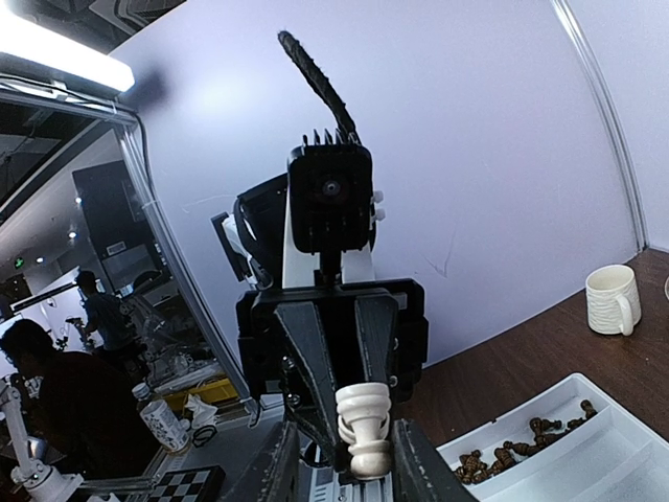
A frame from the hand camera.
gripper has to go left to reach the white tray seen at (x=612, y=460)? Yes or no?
no
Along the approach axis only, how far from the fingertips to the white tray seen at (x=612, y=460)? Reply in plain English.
The white tray seen at (x=612, y=460) lies ahead of the gripper tips, along the gripper axis, by 8.7 cm.
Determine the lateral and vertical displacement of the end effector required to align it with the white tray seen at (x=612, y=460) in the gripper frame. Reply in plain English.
To center the white tray seen at (x=612, y=460) on the tool axis, the gripper moves 30.4 cm to the right and 23.8 cm down.
